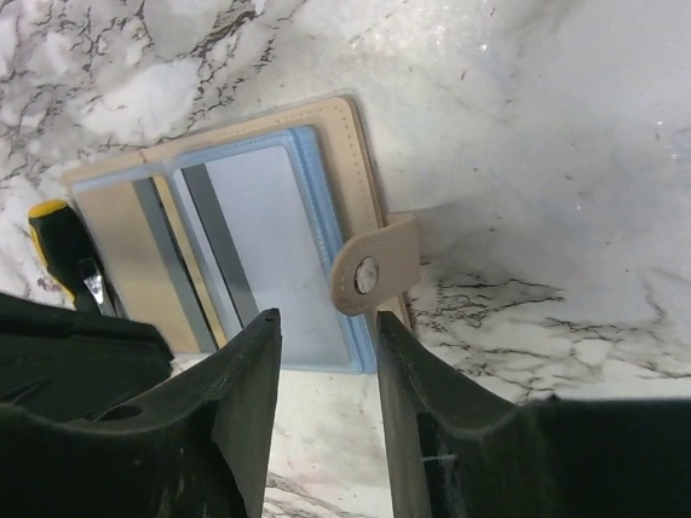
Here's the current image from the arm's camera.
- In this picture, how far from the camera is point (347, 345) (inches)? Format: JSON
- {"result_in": 7.0}
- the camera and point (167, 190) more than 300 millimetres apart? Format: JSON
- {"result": false}
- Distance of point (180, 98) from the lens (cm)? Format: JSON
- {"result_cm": 17.9}
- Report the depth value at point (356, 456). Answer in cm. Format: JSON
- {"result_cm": 22.1}
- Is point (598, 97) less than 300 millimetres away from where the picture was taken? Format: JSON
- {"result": true}
